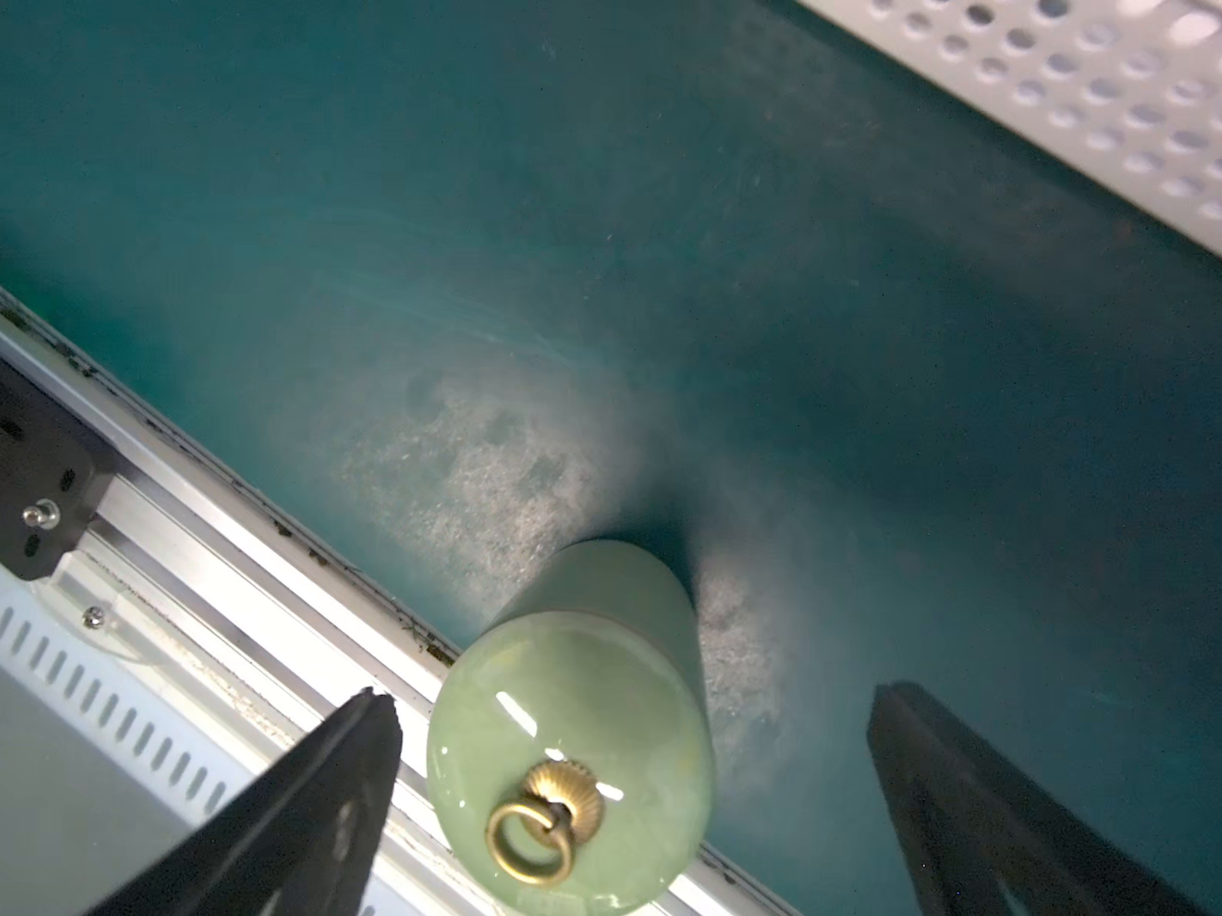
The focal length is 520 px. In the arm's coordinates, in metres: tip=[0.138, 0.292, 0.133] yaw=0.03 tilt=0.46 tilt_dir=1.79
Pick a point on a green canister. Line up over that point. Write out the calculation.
Green canister: pixel (575, 715)
Where the gripper would land: (660, 634)
Offset right in the picture ≈ -0.020 m
Offset up in the picture ≈ -0.014 m
Picture right, in the arm's axes = (cos(yaw), sin(yaw)) = (cos(0.03), sin(0.03)) = (1.000, 0.030)
Picture up, in the arm's axes = (-sin(yaw), cos(yaw)) = (-0.030, 1.000)
Move = offset right × picture right + offset up × picture up = -0.020 × (1.000, 0.030) + (-0.014) × (-0.030, 1.000) = (-0.020, -0.015) m
Goal = tip + move = (0.138, 0.292) + (-0.020, -0.015) = (0.118, 0.277) m
Length of the move = √((-0.020)² + (-0.015)²) = 0.025 m
Lined up already (within 0.02 m)? 0.025 ≥ 0.02, so no
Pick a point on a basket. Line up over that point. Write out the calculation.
Basket: pixel (1162, 120)
Where the gripper would land: (660, 634)
Offset right in the picture ≈ 0.158 m
Offset up in the picture ≈ 0.145 m
Picture right, in the arm's axes = (cos(yaw), sin(yaw)) = (cos(0.03), sin(0.03)) = (1.000, 0.030)
Picture up, in the arm's axes = (-sin(yaw), cos(yaw)) = (-0.030, 1.000)
Move = offset right × picture right + offset up × picture up = 0.158 × (1.000, 0.030) + 0.145 × (-0.030, 1.000) = (0.154, 0.150) m
Goal = tip + move = (0.138, 0.292) + (0.154, 0.150) = (0.292, 0.442) m
Length of the move = √(0.154² + 0.150²) = 0.215 m
Lined up already (within 0.02 m)? 0.215 ≥ 0.02, so no
